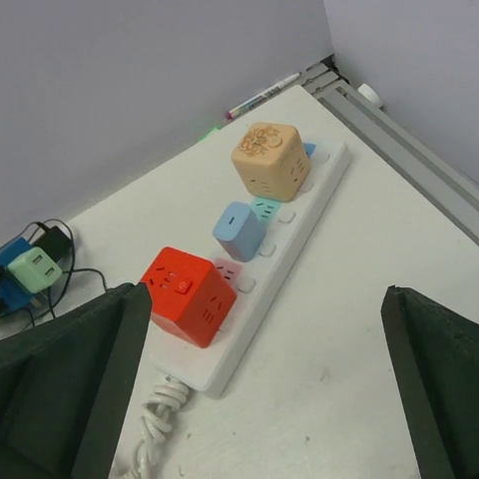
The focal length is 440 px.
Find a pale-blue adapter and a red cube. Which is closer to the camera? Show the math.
Pale-blue adapter: at (238, 230), depth ≈ 40.3 cm
Red cube: at (187, 295), depth ≈ 35.5 cm
Depths: 35.5 < 40.3
Closer to the camera: red cube
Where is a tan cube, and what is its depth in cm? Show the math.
Pixel: (270, 159)
Opposite edges: (251, 193), (293, 125)
Apparent size = √((293 − 251)² + (193 − 125)²) = 80 px
Physical size ≈ 8.3 cm
Depth = focal length × physical size / apparent size = 440 × 8.3 / 80 = 45.7 cm
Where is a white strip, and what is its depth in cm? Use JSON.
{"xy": [267, 270], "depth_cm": 41.7}
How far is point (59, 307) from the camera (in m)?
0.52
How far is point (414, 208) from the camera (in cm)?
44.2
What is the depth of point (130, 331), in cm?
13.6
